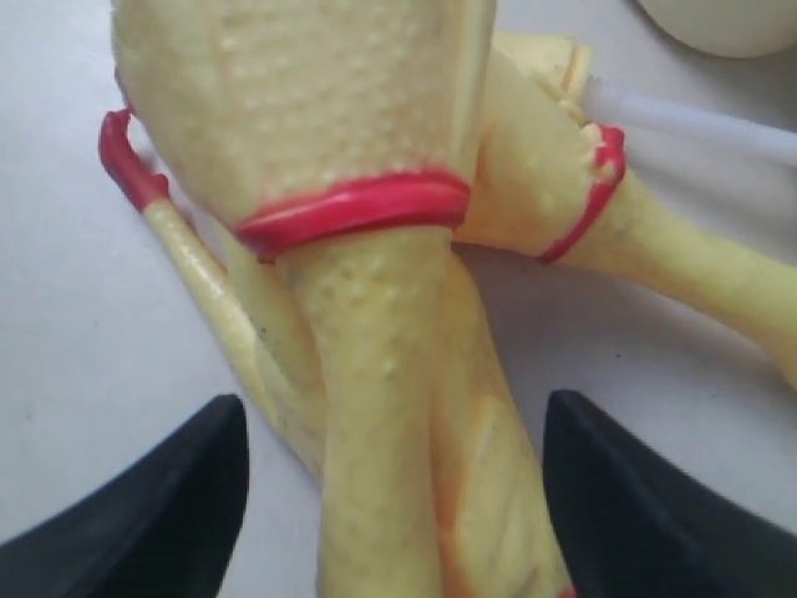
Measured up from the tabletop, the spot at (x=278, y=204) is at 12.7cm.
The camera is 23.5cm above the tabletop.
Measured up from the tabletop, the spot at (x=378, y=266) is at 12.2cm.
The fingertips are 11.1cm off the tabletop.
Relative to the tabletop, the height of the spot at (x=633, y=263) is 4.1cm.
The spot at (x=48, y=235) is 0.0cm above the tabletop.
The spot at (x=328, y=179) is 13.0cm above the tabletop.
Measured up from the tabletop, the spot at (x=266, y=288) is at 8.2cm.
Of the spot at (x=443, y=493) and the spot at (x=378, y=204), the spot at (x=443, y=493) is lower.
